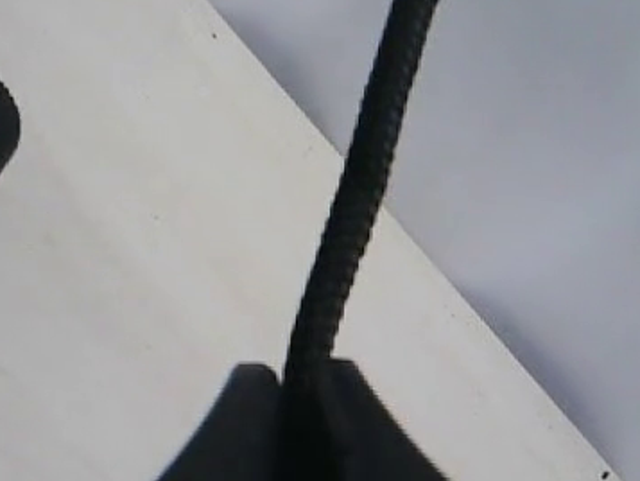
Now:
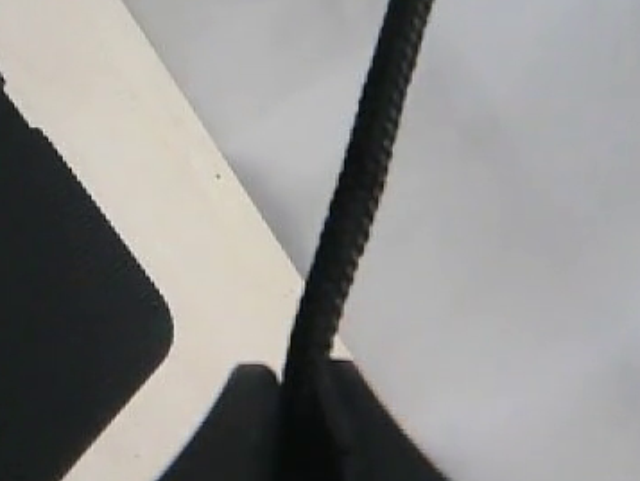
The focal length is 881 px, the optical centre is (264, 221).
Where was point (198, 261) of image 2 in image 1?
[198, 130]
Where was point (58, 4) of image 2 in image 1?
out of view
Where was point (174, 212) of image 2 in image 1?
[166, 81]
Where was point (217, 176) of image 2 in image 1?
[213, 35]
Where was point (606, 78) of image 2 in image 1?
out of view
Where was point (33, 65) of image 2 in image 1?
out of view
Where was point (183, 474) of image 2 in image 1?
on the gripper
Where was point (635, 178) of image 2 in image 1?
out of view
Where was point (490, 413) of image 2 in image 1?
[538, 248]
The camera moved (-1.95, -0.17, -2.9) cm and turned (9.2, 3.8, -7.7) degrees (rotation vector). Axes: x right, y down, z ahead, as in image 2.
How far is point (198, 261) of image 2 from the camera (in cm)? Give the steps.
Same point in image 1: (198, 130)
Lens distortion: small
With the camera's turn undone = (198, 130) rotated by (-9.2, -3.8, 7.7) degrees = (143, 259)
Parallax in x = 143 - 198 = -55 px
Pixels from centre = 143 - 264 = -121 px
Depth = (focal length * move right - pixels from centre * move ahead) / parallax = (881 * (-1.95) - (-121) * (-2.9)) / (-55) = (-1717.95 - 350.9) / (-55) = -2068.85 / (-55) = 37.6 cm
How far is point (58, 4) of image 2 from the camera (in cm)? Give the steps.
Same point in image 1: out of view, so can't triangulate
Depth ~ 38.5 cm
